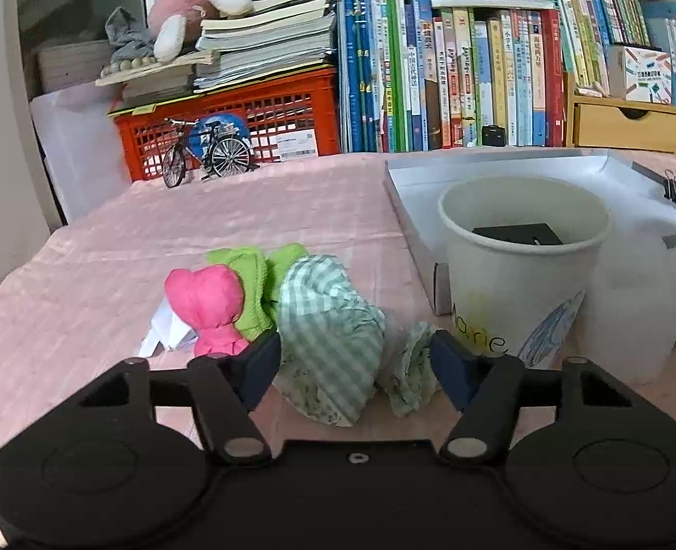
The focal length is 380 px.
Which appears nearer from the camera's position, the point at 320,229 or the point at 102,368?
the point at 102,368

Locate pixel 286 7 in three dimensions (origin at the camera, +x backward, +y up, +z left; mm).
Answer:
(-439, 373, 79)

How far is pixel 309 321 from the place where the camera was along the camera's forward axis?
15.8 cm

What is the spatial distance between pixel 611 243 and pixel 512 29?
48.3cm

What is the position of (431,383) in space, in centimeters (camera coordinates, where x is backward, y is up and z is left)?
(-16.2, -4.9, -4.1)

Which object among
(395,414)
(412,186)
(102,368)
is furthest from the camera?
(412,186)

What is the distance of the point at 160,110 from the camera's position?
0.507 m

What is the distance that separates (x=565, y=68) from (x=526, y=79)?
0.075 metres

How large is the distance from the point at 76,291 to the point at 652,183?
596 millimetres

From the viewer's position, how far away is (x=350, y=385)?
0.144 meters

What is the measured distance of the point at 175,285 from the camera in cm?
17.5

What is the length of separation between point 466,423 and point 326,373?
8.3cm

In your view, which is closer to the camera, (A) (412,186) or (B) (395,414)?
(B) (395,414)

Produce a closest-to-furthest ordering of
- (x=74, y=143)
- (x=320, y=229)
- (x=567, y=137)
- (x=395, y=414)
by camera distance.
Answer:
(x=395, y=414)
(x=320, y=229)
(x=74, y=143)
(x=567, y=137)

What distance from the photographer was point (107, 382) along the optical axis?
8.1 cm

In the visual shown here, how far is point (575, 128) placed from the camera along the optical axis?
0.483 metres

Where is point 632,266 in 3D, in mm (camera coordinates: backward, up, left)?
(-137, 1, -135)

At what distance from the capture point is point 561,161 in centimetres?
37.9

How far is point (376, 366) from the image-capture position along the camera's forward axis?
14.6 centimetres

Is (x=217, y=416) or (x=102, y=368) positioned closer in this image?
(x=217, y=416)

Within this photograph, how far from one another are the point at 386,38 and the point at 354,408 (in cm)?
50.9

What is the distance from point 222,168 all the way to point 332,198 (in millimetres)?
227

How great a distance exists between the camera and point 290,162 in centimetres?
52.4
